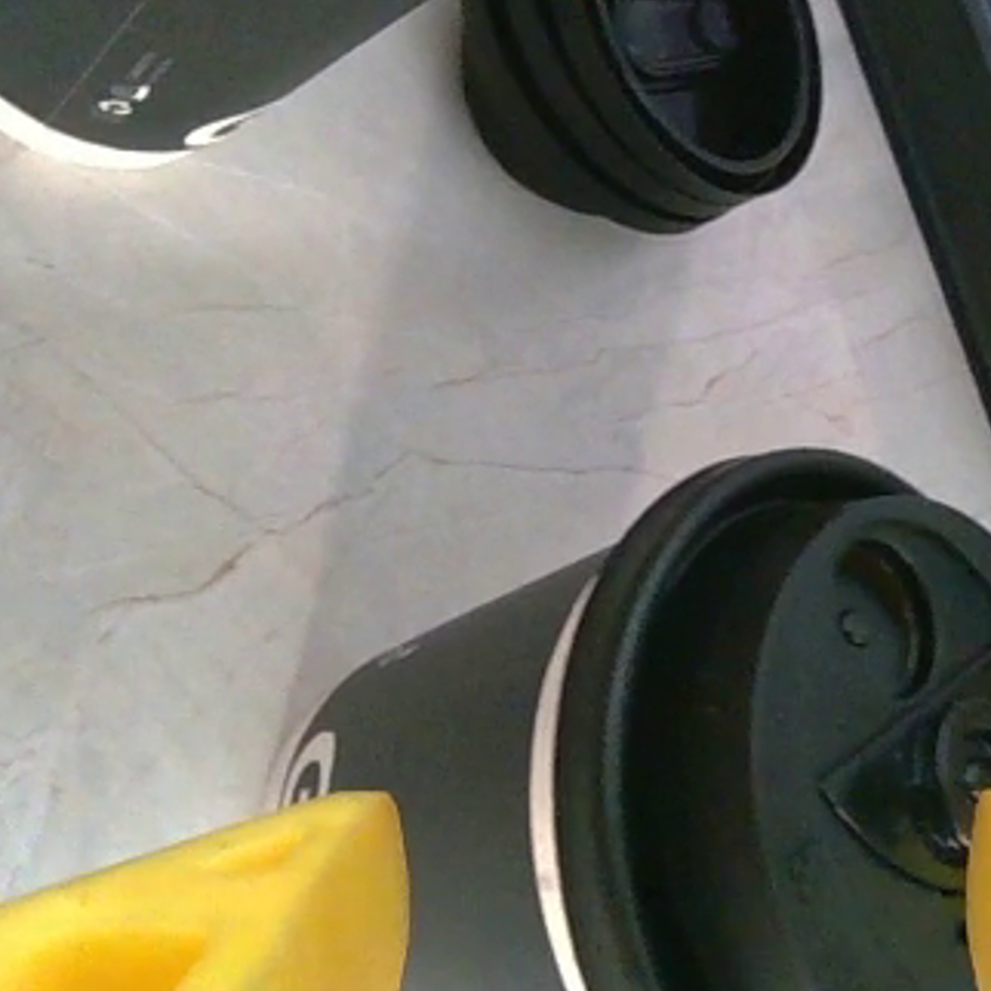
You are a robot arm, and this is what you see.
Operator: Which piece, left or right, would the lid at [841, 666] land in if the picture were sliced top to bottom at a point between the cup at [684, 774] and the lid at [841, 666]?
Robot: Right.
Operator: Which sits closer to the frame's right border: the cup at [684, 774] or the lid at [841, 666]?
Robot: The lid.
